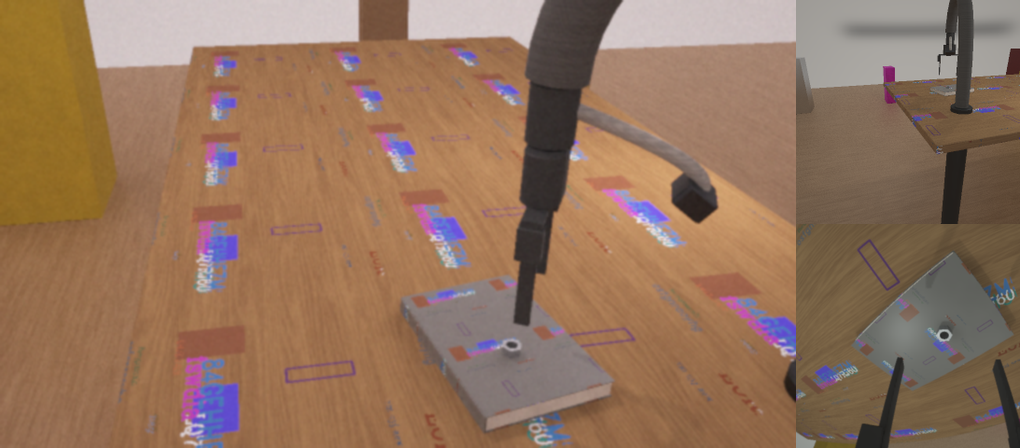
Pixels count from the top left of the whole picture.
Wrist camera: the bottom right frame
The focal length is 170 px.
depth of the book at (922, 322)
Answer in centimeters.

Around 23.1 centimeters.

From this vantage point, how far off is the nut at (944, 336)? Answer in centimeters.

Roughly 23.3 centimeters.

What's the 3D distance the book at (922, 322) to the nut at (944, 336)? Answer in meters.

~0.037 meters

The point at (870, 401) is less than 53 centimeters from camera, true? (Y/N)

Y

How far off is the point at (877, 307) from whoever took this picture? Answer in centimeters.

That's 25.3 centimeters.

